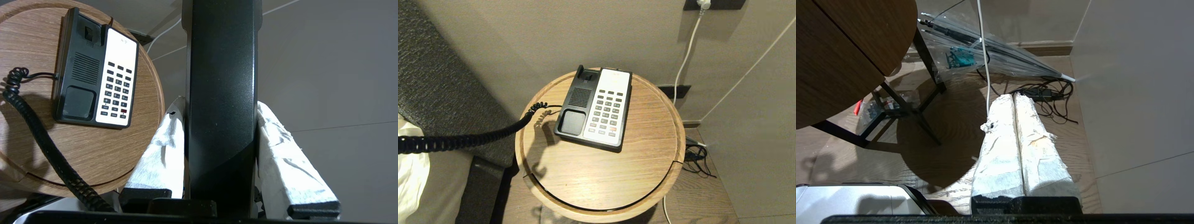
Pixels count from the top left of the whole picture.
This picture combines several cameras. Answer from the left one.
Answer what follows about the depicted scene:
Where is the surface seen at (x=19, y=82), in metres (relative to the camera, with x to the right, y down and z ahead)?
(-0.296, -0.053, 0.328)

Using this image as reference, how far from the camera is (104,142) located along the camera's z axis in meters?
0.453

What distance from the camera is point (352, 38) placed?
0.685m

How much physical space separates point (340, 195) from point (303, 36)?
23.73 inches

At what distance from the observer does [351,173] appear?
2.295ft

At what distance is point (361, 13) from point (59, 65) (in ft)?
2.937

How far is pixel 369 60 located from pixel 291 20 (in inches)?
12.18

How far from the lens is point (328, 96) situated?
73.1 centimetres

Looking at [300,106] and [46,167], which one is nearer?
[46,167]

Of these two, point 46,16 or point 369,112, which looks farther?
point 369,112

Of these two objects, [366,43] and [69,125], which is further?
[366,43]

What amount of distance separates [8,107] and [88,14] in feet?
0.826

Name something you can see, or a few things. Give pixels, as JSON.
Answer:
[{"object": "cord", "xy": [40, 136]}, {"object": "phone handset", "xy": [222, 93]}]

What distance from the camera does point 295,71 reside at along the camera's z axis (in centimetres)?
79.3

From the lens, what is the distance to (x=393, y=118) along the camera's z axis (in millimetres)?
637

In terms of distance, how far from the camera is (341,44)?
27.72 inches

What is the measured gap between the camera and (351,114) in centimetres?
69.5

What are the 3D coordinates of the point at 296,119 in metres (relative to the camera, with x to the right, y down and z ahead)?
(0.385, 0.019, 0.794)
